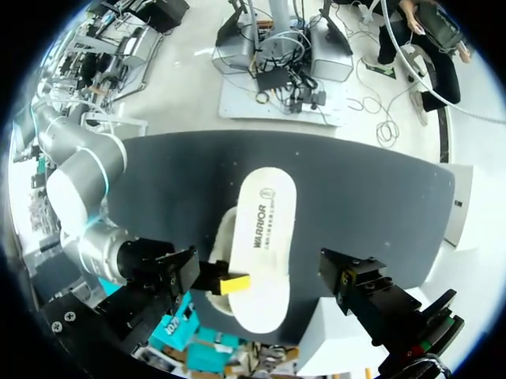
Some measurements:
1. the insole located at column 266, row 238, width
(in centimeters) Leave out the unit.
6.9
